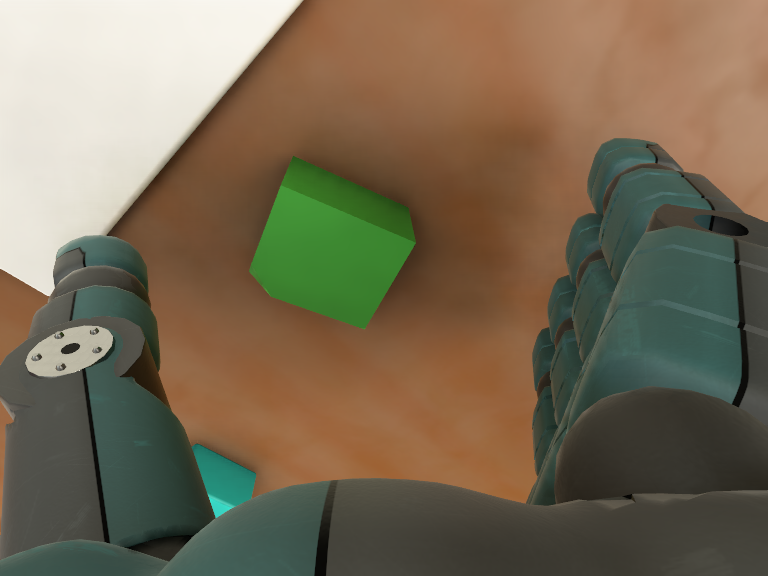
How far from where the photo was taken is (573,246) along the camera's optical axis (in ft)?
0.532

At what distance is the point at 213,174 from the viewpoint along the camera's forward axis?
186mm

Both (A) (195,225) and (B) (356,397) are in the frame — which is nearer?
(A) (195,225)

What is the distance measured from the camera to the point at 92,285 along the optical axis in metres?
0.135

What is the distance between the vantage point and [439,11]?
157mm

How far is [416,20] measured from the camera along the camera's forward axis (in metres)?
0.158

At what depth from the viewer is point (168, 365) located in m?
0.246

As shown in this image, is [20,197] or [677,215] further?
[20,197]

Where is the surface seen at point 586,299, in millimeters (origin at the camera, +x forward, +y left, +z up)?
(131, -61, -3)

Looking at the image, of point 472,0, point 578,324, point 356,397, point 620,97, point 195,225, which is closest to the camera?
point 578,324

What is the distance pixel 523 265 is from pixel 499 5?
0.114m

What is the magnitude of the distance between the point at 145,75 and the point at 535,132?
0.501ft

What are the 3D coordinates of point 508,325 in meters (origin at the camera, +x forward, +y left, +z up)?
(0.241, -0.069, -0.021)

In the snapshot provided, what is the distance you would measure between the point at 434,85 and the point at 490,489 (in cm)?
29.0

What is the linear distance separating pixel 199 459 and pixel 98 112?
8.26 inches

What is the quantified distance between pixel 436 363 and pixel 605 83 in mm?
160

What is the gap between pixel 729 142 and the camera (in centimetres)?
18.8

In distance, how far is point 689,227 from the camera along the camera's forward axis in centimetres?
8.9

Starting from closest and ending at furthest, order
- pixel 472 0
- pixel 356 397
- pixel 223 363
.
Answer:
pixel 472 0, pixel 223 363, pixel 356 397

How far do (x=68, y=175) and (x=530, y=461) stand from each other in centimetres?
32.0

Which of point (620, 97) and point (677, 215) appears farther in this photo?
point (620, 97)

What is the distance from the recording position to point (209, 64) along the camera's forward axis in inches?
6.20

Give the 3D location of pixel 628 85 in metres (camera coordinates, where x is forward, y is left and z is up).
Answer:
(0.173, -0.097, 0.081)
